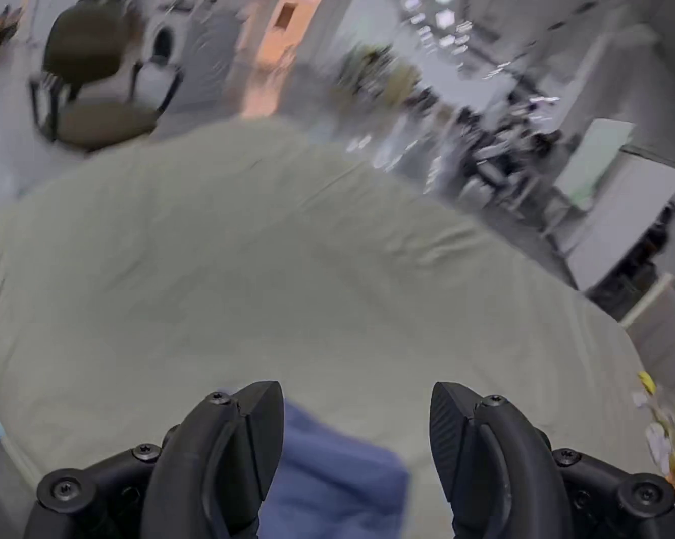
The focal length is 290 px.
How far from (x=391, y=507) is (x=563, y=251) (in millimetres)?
4056

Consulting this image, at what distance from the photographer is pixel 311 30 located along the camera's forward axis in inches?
199.31

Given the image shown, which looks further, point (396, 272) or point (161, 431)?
point (396, 272)

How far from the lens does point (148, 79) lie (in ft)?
2.70

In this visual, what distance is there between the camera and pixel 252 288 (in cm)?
39.3

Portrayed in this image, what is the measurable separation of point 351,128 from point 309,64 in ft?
11.12

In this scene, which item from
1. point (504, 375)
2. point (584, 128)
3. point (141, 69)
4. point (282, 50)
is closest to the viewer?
point (504, 375)

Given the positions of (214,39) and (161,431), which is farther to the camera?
(214,39)

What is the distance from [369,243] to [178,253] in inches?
14.64

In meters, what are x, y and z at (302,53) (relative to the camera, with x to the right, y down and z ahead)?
(-0.898, -4.969, 5.384)

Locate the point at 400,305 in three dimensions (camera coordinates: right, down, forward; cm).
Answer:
(11.0, 6.4, 49.3)

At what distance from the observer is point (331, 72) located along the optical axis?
5.47 meters

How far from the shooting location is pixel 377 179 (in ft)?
3.05

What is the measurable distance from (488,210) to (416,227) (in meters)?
3.36

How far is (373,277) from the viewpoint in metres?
0.52

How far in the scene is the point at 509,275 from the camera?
0.82m

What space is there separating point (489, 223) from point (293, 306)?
329.4cm

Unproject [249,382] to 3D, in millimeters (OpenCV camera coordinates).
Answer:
(-100, 127, 298)

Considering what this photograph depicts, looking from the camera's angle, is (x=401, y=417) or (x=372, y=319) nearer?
(x=401, y=417)

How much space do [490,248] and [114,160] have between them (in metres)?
1.12

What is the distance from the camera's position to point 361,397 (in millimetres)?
338

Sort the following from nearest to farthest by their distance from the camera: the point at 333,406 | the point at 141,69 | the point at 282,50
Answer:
the point at 333,406 → the point at 141,69 → the point at 282,50

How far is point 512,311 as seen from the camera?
65.1 centimetres
